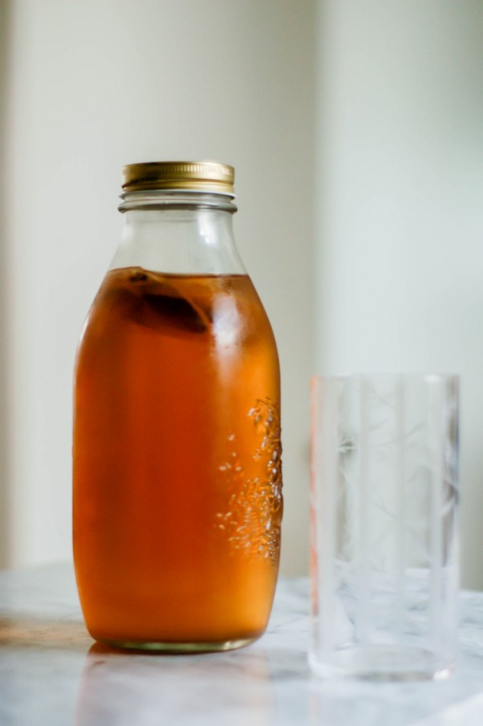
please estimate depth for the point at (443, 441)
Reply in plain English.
Depth: 67.7 cm.

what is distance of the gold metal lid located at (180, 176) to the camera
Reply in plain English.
Somewhere near 72.8 cm.

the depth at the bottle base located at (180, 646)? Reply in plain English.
Its depth is about 72.0 cm.

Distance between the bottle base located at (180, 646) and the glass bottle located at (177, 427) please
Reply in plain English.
Just about 10.6 cm.

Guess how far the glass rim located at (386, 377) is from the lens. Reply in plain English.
Roughly 67.0 cm.

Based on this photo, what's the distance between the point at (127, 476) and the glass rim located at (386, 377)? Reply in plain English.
Around 13.8 cm.

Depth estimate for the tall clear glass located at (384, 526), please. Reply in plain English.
It's 67.0 cm away.

